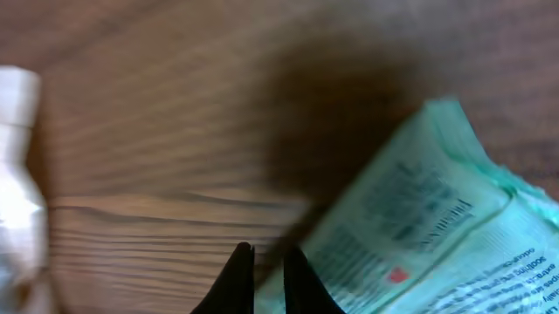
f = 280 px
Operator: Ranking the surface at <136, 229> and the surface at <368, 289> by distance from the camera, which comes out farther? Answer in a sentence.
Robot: Between the surface at <136, 229> and the surface at <368, 289>, the object deeper in the scene is the surface at <136, 229>.
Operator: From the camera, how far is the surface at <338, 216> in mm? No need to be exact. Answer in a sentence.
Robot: The surface at <338, 216> is at a depth of 109 millimeters.
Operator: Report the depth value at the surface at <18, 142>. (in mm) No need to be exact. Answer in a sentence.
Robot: Looking through the camera, the surface at <18, 142> is about 134 millimeters away.
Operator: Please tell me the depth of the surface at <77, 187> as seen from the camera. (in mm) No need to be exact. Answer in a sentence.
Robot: The distance from the camera to the surface at <77, 187> comes out to 146 millimeters.
